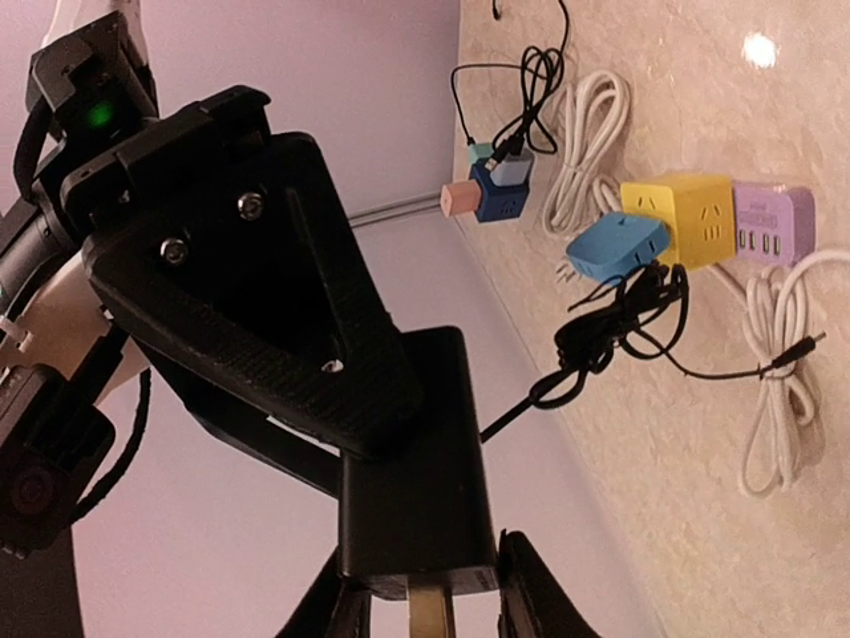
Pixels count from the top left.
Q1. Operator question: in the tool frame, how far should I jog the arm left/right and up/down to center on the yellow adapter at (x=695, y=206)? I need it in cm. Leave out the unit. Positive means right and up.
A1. (17.3, 3.7)

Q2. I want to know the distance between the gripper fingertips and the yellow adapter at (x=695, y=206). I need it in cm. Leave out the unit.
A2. 27.0

